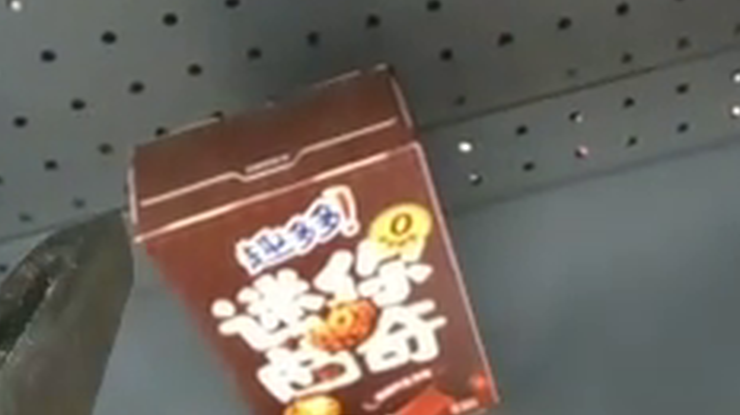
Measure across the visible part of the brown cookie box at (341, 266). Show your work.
Actual size ≈ 8.8 cm
Endpoints: (196, 315), (444, 232)
Apparent size = √((444 − 196)² + (315 − 232)²) = 262 px
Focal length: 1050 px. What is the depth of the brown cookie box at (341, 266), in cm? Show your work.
Depth = focal length × actual size / apparent size = 1050 × 8.8 / 262 = 35.3 cm
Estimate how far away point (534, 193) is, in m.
0.51
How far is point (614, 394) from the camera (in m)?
0.43
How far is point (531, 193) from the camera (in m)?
0.51
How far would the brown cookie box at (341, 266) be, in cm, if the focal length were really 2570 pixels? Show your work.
Depth = focal length × actual size / apparent size = 2570 × 8.8 / 262 = 86.3 cm
